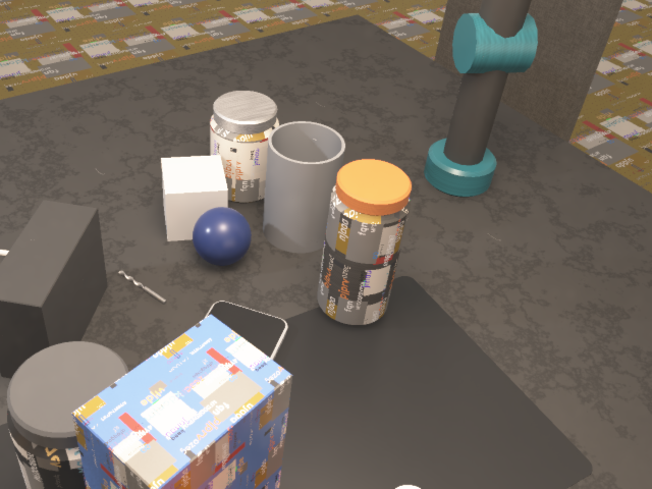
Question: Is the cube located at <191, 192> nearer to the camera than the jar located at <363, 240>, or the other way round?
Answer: The jar is the nearer one.

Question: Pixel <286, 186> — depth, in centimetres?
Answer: It's about 68.3 centimeters away.

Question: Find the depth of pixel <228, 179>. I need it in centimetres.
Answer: The depth is 75.9 centimeters.

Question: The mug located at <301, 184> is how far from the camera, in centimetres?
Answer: The mug located at <301, 184> sits about 67.7 centimeters away.

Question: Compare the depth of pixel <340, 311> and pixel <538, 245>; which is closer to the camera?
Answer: The nearer one is pixel <340, 311>.

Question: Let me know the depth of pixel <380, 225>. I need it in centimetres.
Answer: It's roughly 58.2 centimeters from the lens.

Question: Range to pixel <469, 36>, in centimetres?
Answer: The camera is 73.1 centimeters from pixel <469, 36>.

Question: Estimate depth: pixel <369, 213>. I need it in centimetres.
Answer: Roughly 57.7 centimeters from the viewpoint.

